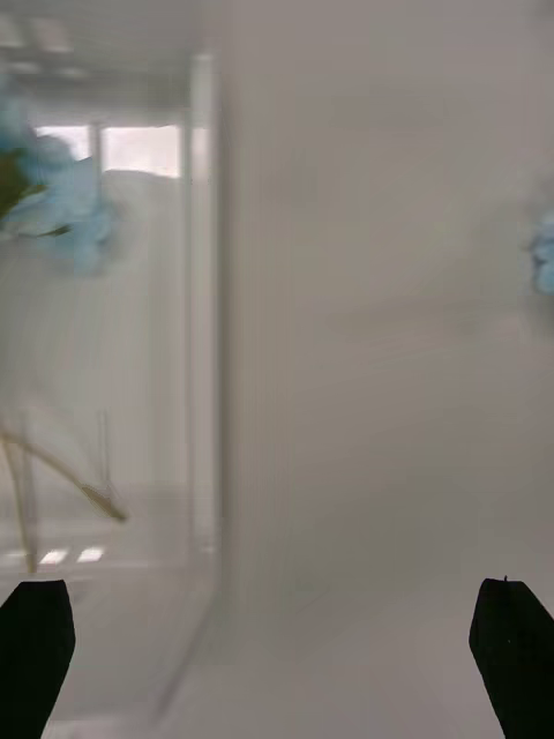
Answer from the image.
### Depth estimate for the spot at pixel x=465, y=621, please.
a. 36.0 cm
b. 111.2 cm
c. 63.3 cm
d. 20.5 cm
a

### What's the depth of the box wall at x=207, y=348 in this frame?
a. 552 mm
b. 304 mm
b

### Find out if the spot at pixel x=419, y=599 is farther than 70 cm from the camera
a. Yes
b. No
b

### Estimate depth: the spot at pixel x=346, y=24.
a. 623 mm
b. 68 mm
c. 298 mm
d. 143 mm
c

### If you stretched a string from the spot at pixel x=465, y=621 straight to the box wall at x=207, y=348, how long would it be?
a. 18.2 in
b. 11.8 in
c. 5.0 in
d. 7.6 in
b

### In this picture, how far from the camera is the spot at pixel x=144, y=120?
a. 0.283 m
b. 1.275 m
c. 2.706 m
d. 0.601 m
a

